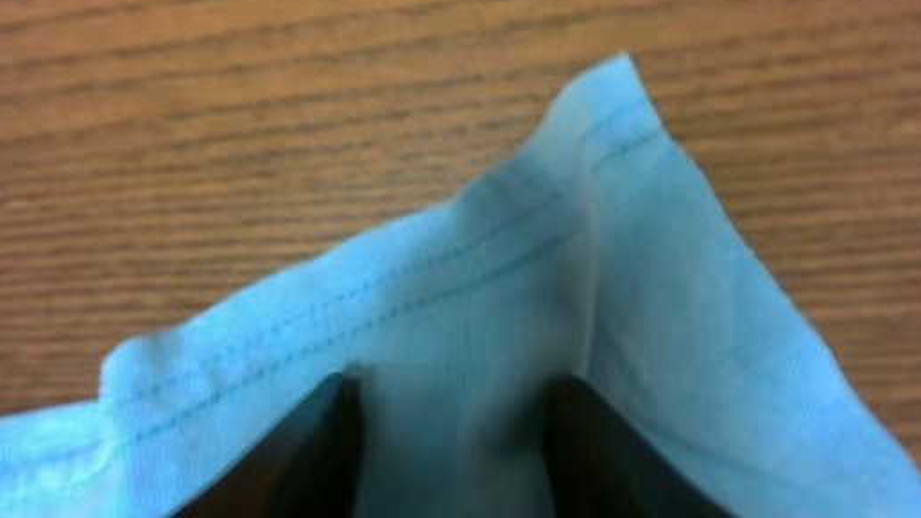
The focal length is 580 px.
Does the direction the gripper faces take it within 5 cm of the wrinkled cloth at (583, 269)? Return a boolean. true
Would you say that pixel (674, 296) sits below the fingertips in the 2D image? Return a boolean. false
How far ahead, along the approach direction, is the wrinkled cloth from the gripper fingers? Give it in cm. roughly 2.0 cm
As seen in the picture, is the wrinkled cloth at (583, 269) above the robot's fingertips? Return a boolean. true
